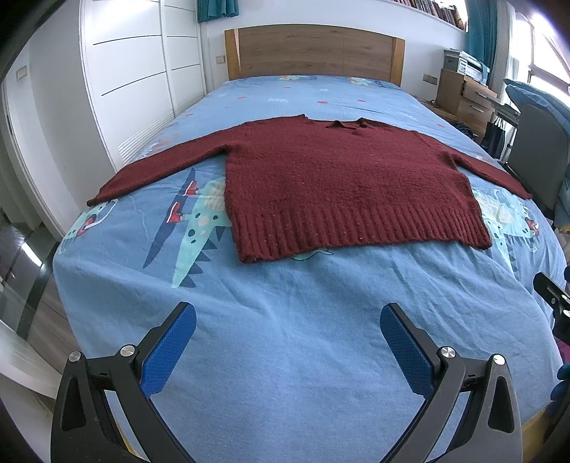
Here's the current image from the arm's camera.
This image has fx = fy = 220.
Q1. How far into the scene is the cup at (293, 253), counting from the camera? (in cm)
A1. I'd need a view that shows the cup, and this one doesn't.

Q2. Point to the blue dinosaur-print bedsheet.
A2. (285, 338)

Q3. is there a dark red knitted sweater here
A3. yep

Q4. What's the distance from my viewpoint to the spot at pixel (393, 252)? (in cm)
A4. The camera is 22.1 centimetres from the spot at pixel (393, 252).

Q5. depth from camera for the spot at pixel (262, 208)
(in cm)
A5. Roughly 26.1 centimetres from the viewpoint.

